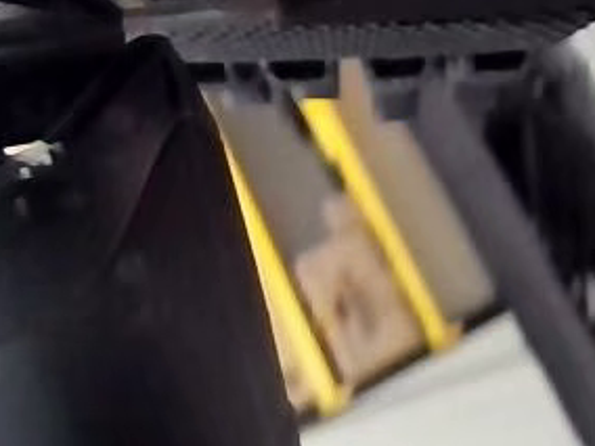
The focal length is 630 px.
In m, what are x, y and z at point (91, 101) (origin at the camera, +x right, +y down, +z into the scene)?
(-0.022, -0.013, 0.066)

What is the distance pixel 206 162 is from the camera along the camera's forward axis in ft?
0.262

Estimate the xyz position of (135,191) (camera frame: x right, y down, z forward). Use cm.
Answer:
(-1.7, -0.3, 6.6)

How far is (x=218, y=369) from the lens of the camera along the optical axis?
0.075 meters

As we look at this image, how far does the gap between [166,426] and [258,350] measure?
1.8 centimetres

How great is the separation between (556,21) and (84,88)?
0.191 feet

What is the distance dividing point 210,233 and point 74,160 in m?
0.021

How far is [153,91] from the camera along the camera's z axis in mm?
73

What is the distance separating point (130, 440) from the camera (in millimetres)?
65

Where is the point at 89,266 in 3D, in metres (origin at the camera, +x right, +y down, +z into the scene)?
(-0.020, 0.004, 0.061)

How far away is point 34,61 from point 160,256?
2.7 centimetres

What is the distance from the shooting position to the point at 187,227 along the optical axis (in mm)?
73

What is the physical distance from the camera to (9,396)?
0.203ft

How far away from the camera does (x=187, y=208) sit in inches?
2.90

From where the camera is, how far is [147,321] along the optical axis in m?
0.066

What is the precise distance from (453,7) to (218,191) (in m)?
0.037

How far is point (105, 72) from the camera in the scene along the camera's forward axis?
2.76 inches
